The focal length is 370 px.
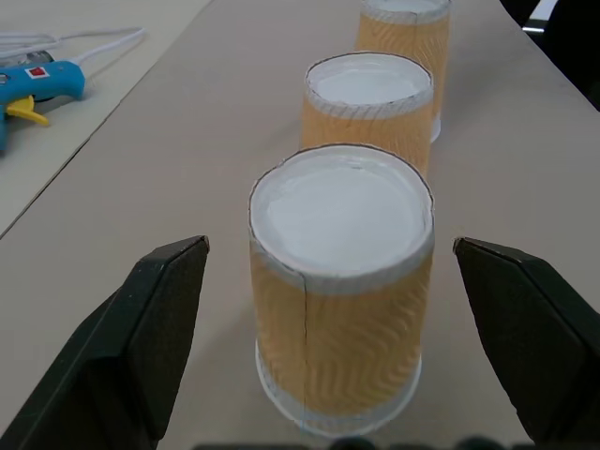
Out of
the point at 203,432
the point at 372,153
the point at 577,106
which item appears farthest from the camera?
the point at 577,106

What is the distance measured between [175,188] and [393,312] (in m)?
0.189

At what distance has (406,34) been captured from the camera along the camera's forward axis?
8.13 inches

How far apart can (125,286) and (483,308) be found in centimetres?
8.0

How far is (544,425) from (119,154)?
0.287m

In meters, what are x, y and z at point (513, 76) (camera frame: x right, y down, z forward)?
(0.189, -0.132, 0.323)

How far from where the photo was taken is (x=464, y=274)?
10.1 centimetres

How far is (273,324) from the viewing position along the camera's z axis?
100mm

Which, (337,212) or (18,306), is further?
(18,306)

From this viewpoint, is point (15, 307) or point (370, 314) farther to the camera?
point (15, 307)

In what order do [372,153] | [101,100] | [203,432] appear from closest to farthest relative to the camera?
[372,153] < [203,432] < [101,100]

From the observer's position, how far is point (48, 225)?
0.225 m

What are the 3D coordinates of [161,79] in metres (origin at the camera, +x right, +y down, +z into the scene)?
(-0.135, -0.144, 0.364)

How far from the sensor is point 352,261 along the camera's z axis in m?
0.082

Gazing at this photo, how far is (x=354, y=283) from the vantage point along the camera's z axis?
0.264ft

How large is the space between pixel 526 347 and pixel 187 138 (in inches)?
10.45

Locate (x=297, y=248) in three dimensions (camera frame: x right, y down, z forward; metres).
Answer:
(0.000, 0.005, 0.085)

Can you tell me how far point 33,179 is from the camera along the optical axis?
25.8 centimetres

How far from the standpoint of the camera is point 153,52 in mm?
413

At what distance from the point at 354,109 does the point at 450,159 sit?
13.7 centimetres

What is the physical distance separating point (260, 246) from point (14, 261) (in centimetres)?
19.3

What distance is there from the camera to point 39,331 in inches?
6.83

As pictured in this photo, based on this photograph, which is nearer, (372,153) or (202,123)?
(372,153)
